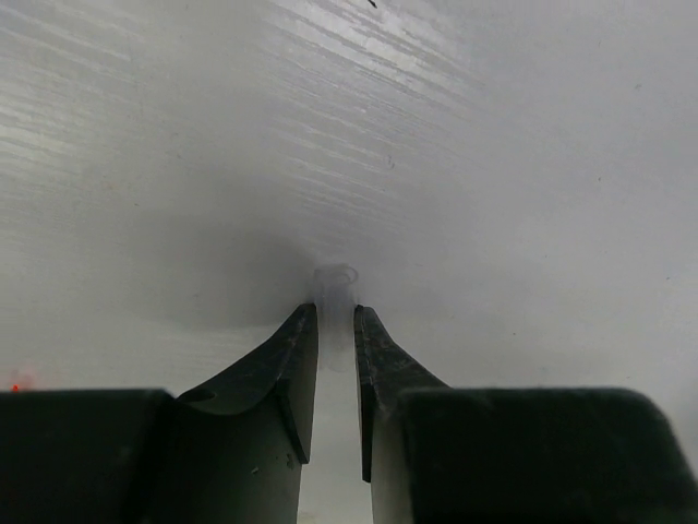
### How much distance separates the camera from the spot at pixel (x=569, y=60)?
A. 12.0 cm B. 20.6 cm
A

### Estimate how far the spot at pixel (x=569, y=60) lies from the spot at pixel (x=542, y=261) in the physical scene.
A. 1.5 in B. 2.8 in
B

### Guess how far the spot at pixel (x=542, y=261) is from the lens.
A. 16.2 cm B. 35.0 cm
A

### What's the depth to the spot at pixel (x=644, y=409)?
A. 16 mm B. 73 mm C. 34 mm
C

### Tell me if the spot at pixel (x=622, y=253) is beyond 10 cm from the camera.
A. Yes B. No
A

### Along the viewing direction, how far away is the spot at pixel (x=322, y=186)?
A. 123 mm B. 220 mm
A

